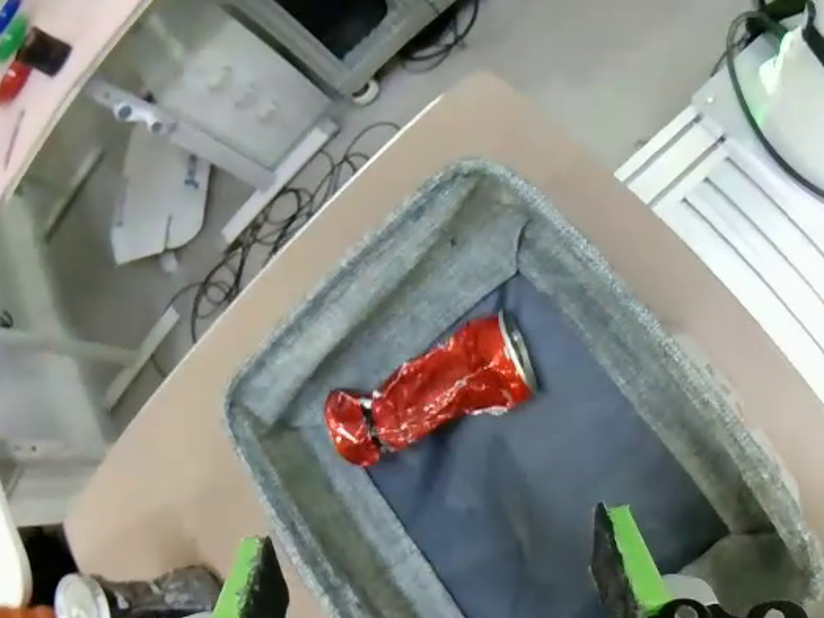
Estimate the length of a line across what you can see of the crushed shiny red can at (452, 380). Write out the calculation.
Real size ≈ 12.6 cm
Edges: (329, 429), (527, 351)
Size in pixels = √((527 − 329)² + (429 − 351)²) = 213 px
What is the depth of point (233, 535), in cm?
42.1
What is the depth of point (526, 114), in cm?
35.9
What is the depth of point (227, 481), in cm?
42.8
